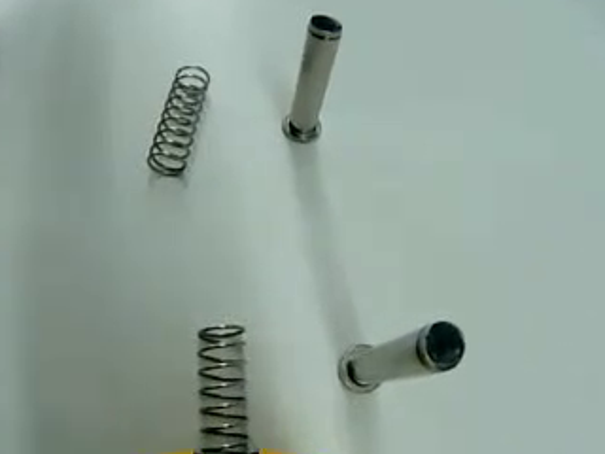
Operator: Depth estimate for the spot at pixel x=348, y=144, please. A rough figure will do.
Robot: 17 centimeters
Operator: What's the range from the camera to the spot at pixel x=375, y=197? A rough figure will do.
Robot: 16 centimeters
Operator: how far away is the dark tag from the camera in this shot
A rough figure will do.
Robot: Dark tag not visible
